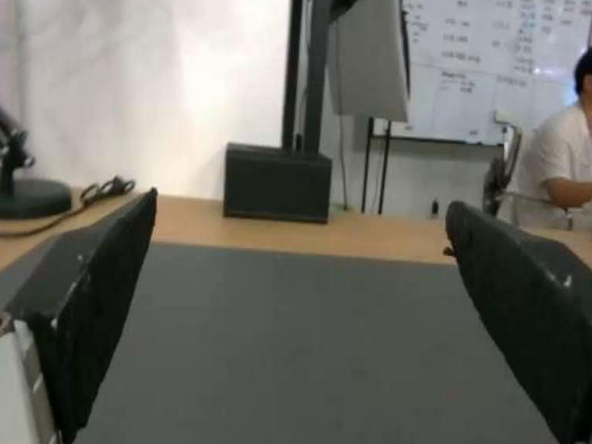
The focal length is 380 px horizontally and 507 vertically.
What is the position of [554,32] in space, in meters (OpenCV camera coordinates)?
(1.955, -1.081, 2.976)

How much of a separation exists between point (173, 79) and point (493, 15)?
2886mm

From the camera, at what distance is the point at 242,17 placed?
0.78 meters

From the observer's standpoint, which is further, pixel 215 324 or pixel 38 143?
pixel 38 143

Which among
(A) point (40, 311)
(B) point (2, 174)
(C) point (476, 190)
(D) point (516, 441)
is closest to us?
(A) point (40, 311)

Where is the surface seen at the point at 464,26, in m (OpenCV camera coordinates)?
(1.251, -1.092, 2.886)

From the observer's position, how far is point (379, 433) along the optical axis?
10.91 inches

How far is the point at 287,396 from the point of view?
29.7cm

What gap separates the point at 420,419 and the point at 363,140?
291.5cm

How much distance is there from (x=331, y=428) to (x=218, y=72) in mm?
648

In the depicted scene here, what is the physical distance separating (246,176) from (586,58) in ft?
7.38

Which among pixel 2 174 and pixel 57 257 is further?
pixel 2 174

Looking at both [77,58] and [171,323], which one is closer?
[171,323]

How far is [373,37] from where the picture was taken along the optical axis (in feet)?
5.95

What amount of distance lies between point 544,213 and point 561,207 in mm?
126

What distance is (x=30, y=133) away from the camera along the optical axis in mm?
758

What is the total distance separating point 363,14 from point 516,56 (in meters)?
1.81

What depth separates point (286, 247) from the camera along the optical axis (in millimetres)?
598

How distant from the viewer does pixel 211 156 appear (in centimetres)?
81.6

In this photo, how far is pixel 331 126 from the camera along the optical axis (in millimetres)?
3053

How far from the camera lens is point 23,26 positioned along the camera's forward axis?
724 millimetres

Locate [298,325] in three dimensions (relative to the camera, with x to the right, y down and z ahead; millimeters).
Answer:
(2, 79, 395)

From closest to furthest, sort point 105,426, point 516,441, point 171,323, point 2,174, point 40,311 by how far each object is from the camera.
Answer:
point 40,311, point 105,426, point 516,441, point 171,323, point 2,174
